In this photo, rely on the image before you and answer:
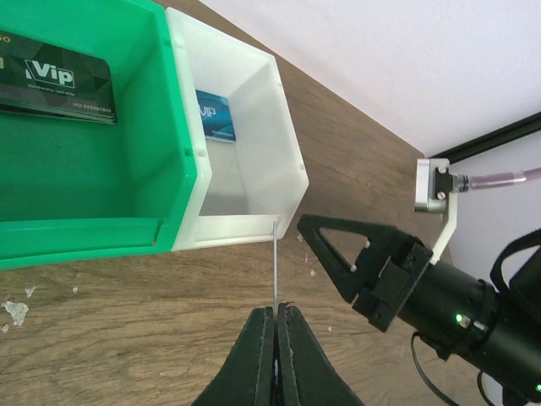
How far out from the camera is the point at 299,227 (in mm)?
285

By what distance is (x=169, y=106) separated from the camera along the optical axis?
0.758 ft

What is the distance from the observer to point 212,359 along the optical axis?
272mm

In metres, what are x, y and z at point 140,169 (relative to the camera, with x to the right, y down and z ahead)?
(-0.107, -0.029, 0.264)

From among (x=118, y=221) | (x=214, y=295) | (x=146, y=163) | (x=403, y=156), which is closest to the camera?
(x=118, y=221)

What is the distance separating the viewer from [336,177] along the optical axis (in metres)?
0.50

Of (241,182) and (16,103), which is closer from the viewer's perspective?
(16,103)

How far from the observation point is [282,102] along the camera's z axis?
332 mm

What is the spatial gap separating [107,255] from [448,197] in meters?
0.24

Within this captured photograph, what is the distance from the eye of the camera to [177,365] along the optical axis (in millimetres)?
251

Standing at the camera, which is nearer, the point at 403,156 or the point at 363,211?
the point at 363,211

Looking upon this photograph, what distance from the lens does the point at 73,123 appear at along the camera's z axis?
9.97 inches

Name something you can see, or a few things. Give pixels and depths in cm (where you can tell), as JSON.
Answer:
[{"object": "thin card", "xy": [275, 263]}, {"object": "white tray", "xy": [254, 144], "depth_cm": 35.6}]

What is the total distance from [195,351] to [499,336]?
218mm

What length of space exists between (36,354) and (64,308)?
0.03 meters

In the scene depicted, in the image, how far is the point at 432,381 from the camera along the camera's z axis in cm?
50.3

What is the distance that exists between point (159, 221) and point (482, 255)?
0.75 metres

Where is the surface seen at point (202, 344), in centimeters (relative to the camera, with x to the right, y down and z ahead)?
(-5.9, 11.4, 27.0)
